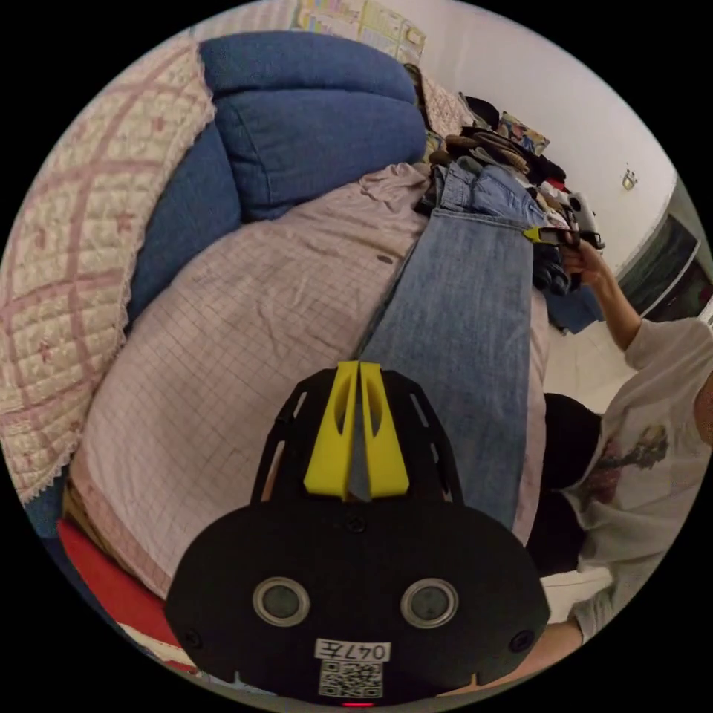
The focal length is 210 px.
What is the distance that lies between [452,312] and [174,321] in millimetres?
395

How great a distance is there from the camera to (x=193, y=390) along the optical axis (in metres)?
0.204

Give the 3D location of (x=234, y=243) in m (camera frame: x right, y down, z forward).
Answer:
(-0.217, -0.205, 0.288)

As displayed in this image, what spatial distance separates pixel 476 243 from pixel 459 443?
1.209 ft

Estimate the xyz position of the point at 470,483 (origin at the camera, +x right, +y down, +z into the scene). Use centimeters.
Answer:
(12.2, 13.4, 19.2)

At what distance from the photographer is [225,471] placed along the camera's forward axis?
18.1cm

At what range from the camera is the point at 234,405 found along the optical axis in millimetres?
210

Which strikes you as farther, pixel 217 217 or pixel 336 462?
pixel 217 217

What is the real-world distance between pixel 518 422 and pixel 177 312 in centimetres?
48.8

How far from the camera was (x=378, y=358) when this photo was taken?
24.5 centimetres

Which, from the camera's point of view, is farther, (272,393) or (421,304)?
(421,304)

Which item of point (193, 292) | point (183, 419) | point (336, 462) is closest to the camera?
point (336, 462)

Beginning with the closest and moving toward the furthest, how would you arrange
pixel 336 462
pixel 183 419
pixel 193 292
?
pixel 336 462 < pixel 183 419 < pixel 193 292

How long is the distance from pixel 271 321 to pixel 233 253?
158 mm

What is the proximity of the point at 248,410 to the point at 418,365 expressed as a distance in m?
0.204

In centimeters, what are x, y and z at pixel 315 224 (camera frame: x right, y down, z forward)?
(-8.7, -26.7, 34.8)

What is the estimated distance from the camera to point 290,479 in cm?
6.2

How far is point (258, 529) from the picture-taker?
4.3cm

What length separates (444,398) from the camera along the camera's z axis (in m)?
0.229

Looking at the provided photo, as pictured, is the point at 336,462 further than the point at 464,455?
No

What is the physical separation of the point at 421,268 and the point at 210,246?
360 millimetres

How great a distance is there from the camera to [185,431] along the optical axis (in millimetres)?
185

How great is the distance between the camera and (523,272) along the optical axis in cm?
30.1
